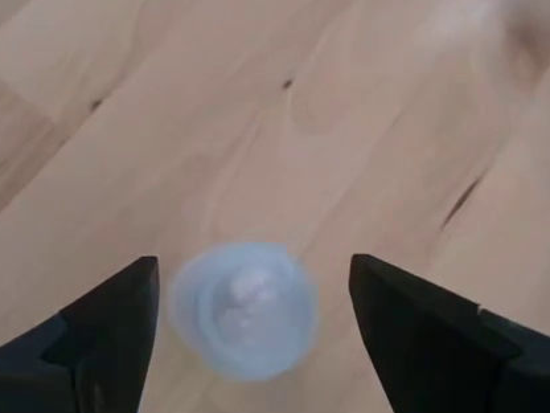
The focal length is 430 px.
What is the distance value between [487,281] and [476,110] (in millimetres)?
74

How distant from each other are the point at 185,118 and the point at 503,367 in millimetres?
131

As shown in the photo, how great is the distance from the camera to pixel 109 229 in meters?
0.15

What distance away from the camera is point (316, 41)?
0.18m

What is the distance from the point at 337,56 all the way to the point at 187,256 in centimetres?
10.5

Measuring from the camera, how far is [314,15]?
0.609ft

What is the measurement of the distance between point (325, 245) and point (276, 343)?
0.136 ft

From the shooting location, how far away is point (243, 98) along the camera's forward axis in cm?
17.0

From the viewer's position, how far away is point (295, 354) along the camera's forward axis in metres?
0.16

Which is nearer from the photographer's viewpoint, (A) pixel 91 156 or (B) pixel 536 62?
(A) pixel 91 156

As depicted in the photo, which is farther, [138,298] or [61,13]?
[61,13]

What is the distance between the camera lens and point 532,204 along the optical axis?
19.9cm

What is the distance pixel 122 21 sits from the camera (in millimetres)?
162

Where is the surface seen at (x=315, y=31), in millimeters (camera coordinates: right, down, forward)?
(17, -75, 184)

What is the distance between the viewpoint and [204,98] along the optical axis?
0.17 meters

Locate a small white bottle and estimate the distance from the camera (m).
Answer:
(242, 314), 0.155 m

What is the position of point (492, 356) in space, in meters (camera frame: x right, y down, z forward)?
(0.032, 0.022, 0.067)
